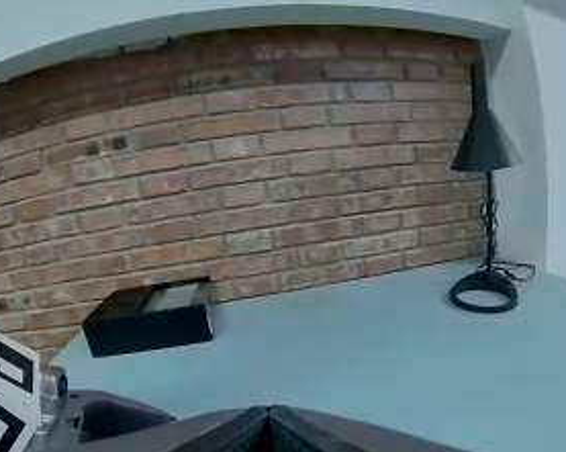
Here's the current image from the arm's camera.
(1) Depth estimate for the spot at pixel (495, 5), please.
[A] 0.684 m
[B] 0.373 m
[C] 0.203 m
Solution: A
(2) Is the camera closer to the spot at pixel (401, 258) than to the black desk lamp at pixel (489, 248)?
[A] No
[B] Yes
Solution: A
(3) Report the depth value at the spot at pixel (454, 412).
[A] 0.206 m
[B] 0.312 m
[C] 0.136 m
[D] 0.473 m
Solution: B
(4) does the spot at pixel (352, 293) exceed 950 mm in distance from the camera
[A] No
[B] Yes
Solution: A
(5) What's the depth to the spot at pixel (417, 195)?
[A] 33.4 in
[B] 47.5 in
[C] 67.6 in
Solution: A
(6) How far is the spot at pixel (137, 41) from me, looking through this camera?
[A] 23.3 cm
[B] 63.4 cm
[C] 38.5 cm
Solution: B
